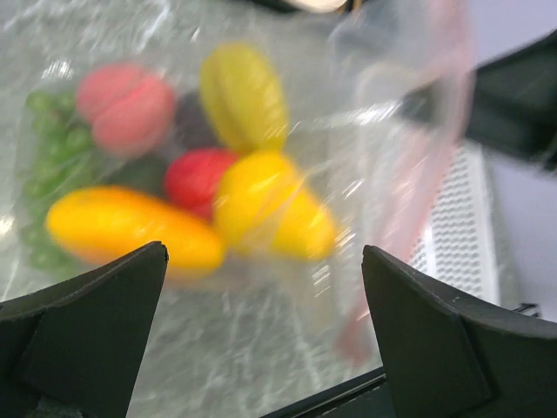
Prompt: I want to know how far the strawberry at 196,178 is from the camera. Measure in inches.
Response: I'd say 9.2 inches.

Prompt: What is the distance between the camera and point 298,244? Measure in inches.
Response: It's roughly 8.9 inches from the lens.

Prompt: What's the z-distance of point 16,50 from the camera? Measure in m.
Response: 0.292 metres from the camera.

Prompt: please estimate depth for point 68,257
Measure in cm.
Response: Roughly 28.8 centimetres from the viewpoint.

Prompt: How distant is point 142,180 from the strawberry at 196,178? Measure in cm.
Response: ~11.3 centimetres

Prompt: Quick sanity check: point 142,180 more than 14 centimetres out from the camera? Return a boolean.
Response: true

